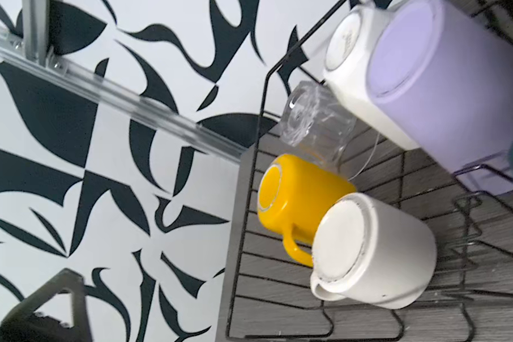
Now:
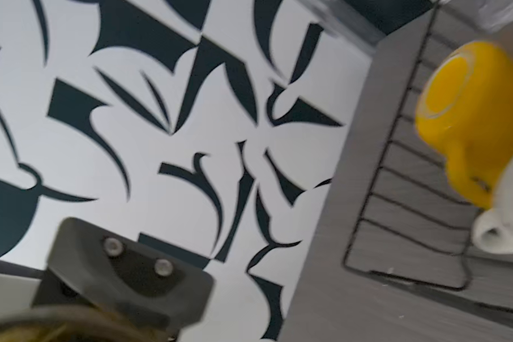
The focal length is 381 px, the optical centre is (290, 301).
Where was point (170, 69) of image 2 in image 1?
[59, 203]
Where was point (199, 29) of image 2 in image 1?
[82, 165]
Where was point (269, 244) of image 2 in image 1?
[179, 336]
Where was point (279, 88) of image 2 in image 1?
[165, 201]
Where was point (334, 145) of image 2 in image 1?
[223, 238]
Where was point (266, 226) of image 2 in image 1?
[174, 320]
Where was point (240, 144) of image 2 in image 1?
[136, 253]
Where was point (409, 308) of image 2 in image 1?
out of view
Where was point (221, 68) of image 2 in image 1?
[108, 193]
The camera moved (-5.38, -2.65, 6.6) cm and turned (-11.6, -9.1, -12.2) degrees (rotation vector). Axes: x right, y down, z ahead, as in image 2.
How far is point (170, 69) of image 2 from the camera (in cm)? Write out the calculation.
In image 1: (59, 203)
Lens distortion: small, but non-square pixels can throw off triangulation
Depth by eye ≈ 61.1 cm
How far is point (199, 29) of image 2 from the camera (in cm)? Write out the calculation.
In image 1: (82, 165)
Lens distortion: small, but non-square pixels can throw off triangulation
Depth by eye ≈ 61.4 cm
